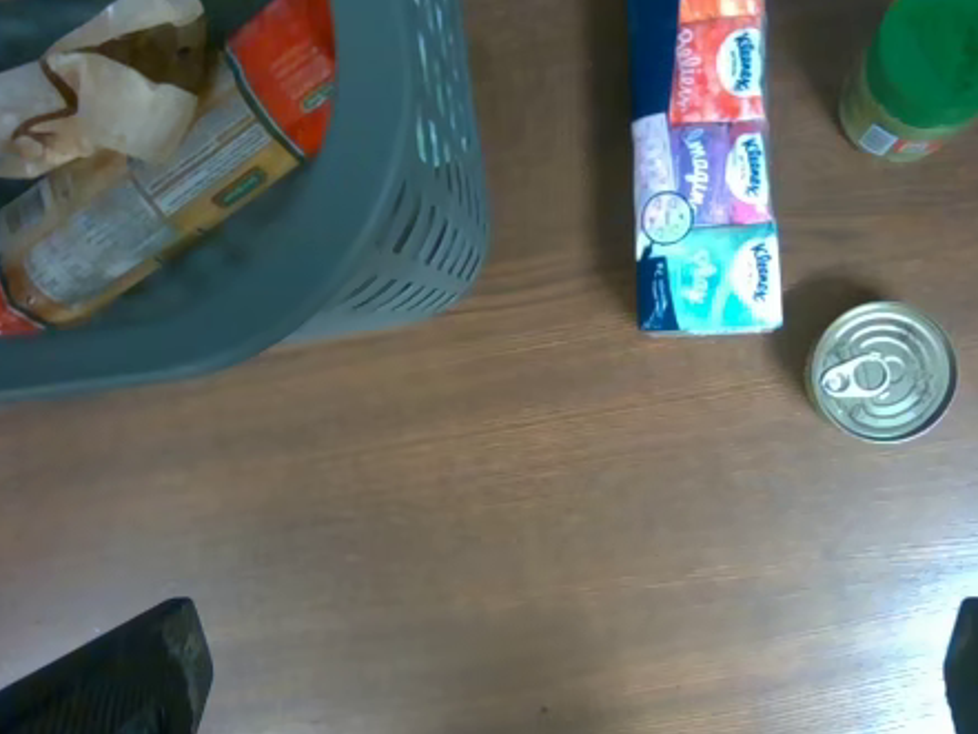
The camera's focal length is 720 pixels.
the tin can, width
about 7.6 cm
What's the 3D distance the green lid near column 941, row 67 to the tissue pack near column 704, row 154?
about 11.5 cm
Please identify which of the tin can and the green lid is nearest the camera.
the green lid
